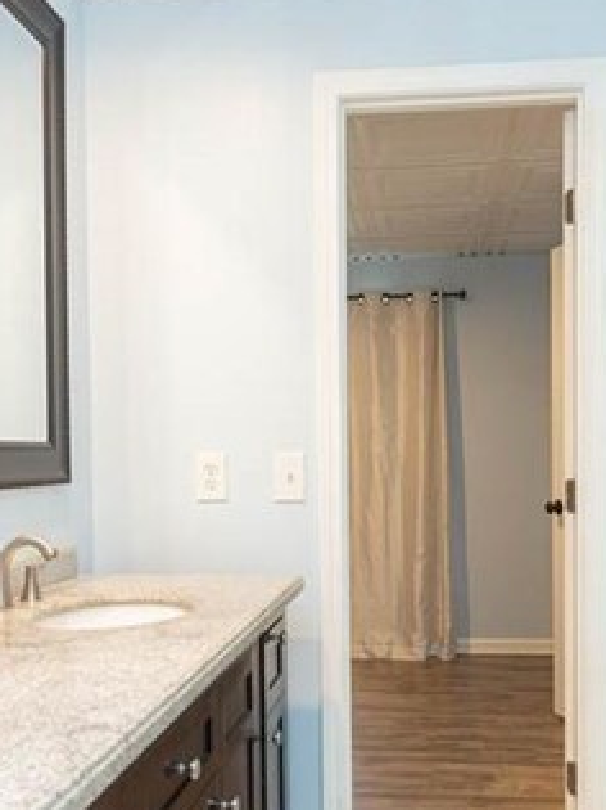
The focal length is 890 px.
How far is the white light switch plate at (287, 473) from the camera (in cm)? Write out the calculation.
Edges: (289, 450), (288, 502)
True span ~ 13.2 cm
Span in the image = sqrt((289 - 288)**2 + (502 - 450)**2) = 52 px
Distance from the camera = focal length * true span / span in the image = 890 * 13.2 / 52 = 225.9 cm
